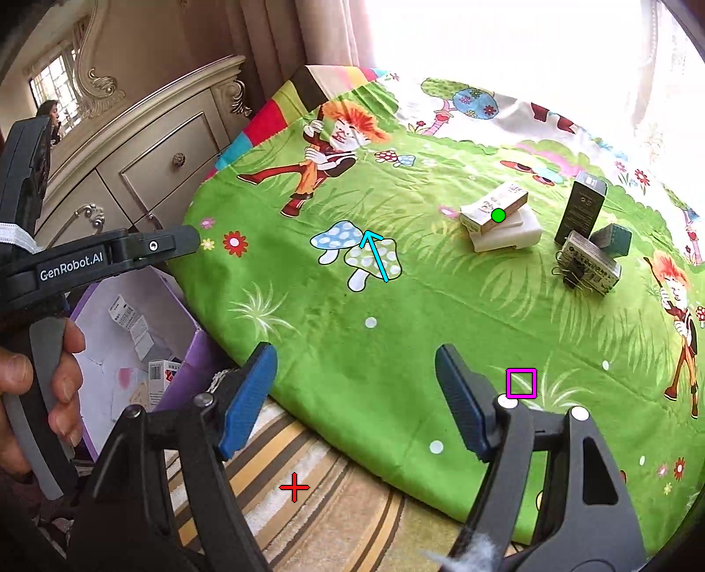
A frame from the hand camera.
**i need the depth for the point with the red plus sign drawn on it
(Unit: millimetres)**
126 millimeters

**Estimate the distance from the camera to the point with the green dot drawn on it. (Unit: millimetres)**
233 millimeters

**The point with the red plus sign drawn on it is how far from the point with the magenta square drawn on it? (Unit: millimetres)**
180 millimeters

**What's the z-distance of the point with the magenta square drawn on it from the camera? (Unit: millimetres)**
172 millimeters

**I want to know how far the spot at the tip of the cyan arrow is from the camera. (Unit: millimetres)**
286 millimeters

